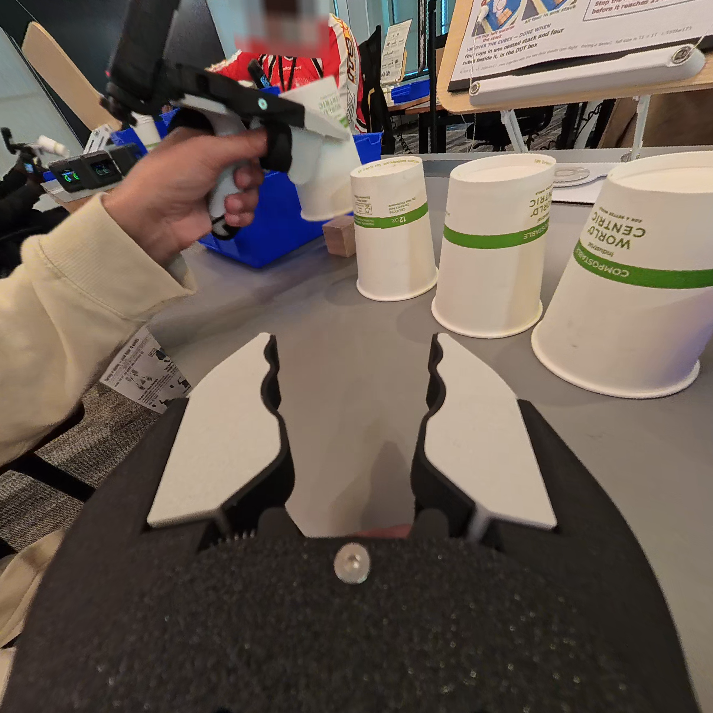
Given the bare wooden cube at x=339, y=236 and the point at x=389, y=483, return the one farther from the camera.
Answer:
bare wooden cube at x=339, y=236
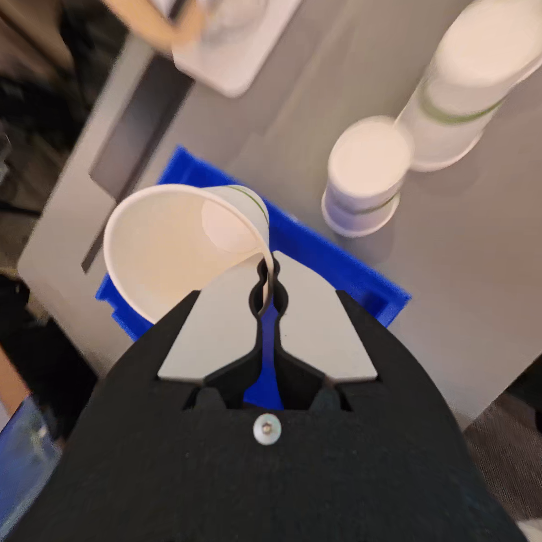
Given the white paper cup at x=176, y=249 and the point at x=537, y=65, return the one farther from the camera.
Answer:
point at x=537, y=65
